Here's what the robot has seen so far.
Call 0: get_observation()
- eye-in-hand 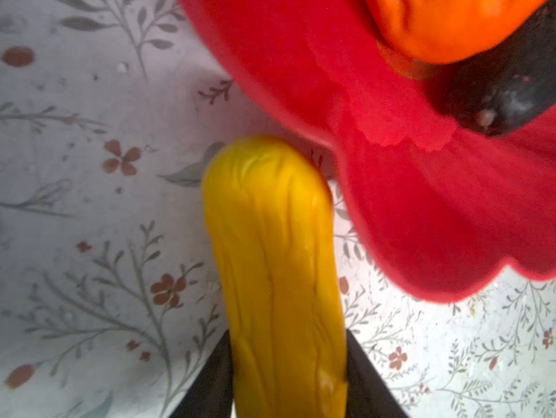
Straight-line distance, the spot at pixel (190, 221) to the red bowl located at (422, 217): 10.1 cm.
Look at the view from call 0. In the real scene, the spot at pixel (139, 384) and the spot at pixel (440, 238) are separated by 13.4 cm, point to point.
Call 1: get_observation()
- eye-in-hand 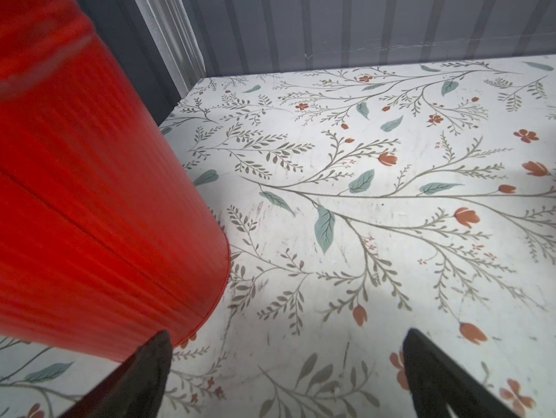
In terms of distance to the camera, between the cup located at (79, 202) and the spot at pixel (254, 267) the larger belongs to the spot at pixel (254, 267).
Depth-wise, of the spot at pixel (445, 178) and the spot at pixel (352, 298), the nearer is the spot at pixel (352, 298).
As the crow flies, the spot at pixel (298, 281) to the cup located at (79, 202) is 11.9 cm.
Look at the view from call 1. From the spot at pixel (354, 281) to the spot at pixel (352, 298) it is 1.1 cm.
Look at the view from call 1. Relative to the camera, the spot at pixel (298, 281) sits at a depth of 15.5 cm.
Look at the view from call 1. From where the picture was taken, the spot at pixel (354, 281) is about 14.7 cm away.
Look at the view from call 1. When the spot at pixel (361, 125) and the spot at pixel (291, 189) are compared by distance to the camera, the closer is the spot at pixel (291, 189).
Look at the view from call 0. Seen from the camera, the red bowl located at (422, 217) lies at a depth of 10.4 cm.
